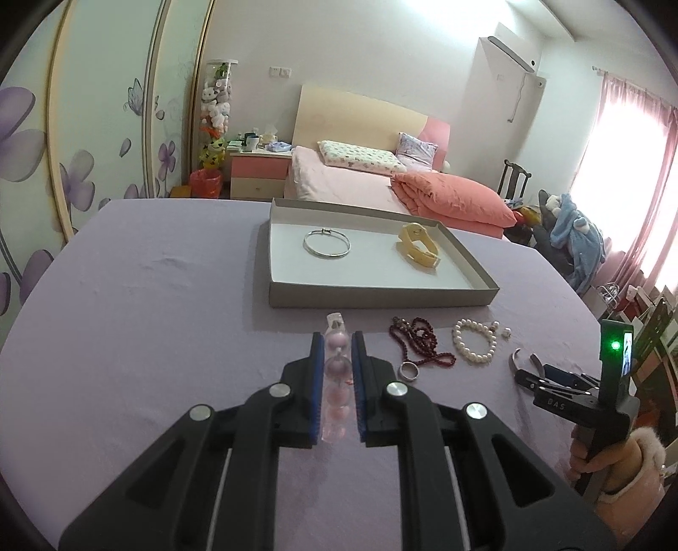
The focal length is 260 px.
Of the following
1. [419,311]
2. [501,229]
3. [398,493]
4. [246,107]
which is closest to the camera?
[398,493]

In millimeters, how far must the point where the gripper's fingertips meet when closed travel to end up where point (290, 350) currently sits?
119

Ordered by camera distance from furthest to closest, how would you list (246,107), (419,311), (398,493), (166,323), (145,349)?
1. (246,107)
2. (419,311)
3. (166,323)
4. (145,349)
5. (398,493)

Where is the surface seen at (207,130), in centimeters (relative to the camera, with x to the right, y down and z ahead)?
(-101.7, -113.5, 160.0)

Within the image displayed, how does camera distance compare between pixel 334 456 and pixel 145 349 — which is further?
pixel 145 349

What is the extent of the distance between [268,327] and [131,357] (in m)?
0.145

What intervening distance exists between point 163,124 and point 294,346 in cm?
169.3

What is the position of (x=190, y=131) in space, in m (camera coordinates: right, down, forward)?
(-1.198, -1.177, 1.622)

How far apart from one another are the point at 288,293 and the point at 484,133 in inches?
120.87

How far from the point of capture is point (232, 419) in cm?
6.3

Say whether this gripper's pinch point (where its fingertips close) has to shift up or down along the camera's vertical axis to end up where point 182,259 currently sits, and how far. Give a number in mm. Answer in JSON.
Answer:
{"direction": "up", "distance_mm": 57}

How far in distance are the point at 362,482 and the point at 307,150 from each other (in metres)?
2.158

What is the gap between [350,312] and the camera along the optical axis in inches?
11.38

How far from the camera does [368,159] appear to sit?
180.7 cm

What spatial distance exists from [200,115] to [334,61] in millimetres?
1171

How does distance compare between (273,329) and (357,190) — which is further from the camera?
(357,190)

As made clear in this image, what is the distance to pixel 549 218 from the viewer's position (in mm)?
1625

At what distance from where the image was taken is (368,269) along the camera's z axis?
361 millimetres

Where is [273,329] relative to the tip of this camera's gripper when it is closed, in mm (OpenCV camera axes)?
(-64, 17, 119)

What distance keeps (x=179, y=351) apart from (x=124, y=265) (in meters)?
0.167

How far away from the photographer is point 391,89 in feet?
6.064

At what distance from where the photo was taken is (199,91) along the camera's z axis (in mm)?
1429

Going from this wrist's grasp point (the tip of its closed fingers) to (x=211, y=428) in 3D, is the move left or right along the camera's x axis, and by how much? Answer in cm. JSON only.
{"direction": "left", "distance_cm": 3.4}

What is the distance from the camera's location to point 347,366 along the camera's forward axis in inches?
4.63

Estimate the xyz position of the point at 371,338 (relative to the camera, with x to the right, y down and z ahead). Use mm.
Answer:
(35, 65, 268)

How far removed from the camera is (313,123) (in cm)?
188.8

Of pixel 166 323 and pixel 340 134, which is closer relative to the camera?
pixel 166 323
